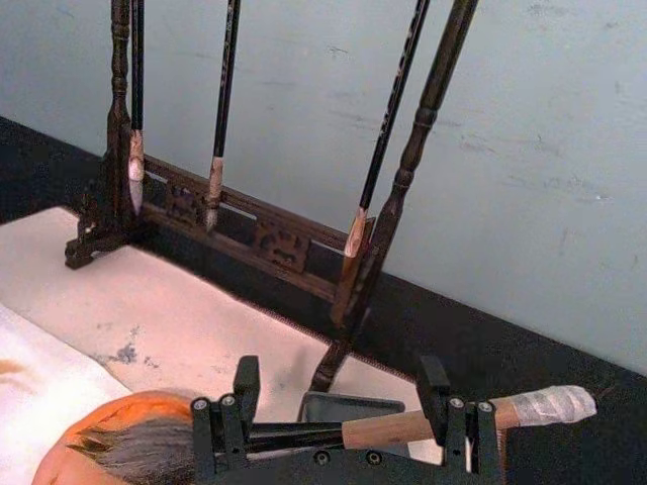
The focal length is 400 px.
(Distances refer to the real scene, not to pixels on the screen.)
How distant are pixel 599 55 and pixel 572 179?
104 millimetres

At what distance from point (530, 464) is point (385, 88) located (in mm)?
348

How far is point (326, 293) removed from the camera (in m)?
0.32

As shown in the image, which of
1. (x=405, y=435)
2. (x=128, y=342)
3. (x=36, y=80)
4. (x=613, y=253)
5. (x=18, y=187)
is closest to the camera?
(x=405, y=435)

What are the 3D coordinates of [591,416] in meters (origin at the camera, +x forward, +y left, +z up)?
(0.334, -0.229, -0.148)

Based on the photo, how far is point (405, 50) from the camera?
0.22 m

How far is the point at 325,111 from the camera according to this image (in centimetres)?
43.7

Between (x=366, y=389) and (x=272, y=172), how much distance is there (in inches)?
11.38

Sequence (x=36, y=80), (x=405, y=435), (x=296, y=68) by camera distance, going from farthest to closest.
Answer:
(x=36, y=80)
(x=296, y=68)
(x=405, y=435)

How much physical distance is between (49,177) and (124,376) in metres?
0.36

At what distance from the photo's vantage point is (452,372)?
349 mm

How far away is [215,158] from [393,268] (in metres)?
0.26

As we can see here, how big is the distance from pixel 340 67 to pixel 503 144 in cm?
18.2

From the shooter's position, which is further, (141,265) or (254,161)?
(254,161)

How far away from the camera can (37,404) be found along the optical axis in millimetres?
245

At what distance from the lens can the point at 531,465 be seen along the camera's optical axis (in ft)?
0.93

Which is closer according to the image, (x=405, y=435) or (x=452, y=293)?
(x=405, y=435)

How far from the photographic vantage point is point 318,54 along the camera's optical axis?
16.38 inches

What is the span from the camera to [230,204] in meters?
0.33

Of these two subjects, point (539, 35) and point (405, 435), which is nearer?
point (405, 435)

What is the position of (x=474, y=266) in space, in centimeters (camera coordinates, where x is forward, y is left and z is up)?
(43.5, -16.8, -2.6)

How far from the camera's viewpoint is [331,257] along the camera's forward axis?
0.48m

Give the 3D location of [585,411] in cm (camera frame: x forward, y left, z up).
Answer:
(17.5, -11.7, -7.5)
